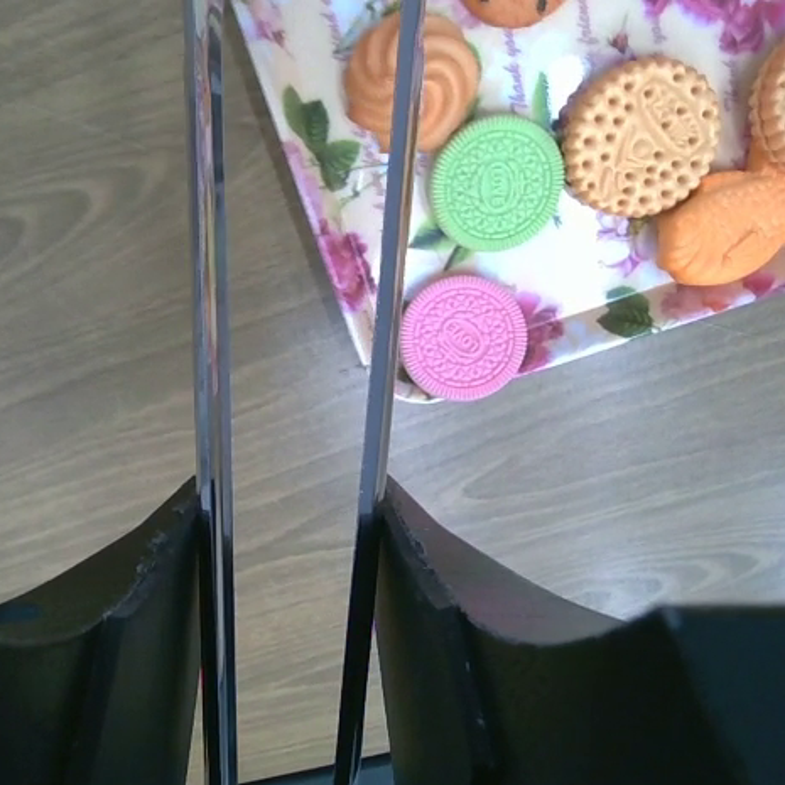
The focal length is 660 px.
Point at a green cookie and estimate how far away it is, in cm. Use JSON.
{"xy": [497, 179], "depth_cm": 21.8}
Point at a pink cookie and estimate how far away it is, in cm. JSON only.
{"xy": [463, 335], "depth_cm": 23.3}
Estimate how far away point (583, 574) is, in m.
0.296
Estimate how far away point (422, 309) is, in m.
0.234
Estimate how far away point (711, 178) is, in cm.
21.5
